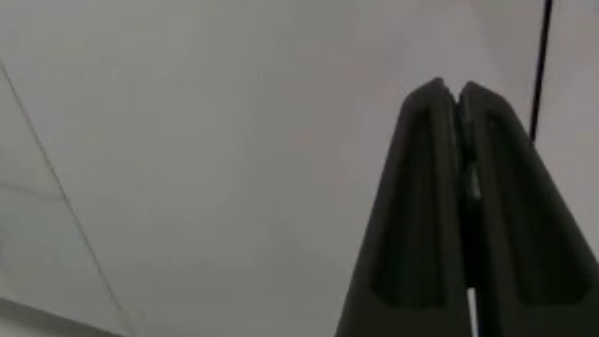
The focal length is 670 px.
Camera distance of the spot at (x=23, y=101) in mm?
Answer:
502 mm
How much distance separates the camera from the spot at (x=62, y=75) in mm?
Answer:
460 mm
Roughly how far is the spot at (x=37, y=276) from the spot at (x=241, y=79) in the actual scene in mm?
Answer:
417 mm
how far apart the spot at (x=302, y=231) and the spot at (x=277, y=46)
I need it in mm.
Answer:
154 mm
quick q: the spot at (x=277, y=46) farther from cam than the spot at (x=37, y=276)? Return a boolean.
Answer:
False
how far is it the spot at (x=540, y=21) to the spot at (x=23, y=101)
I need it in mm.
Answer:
372 mm
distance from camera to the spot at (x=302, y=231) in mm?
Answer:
468 mm
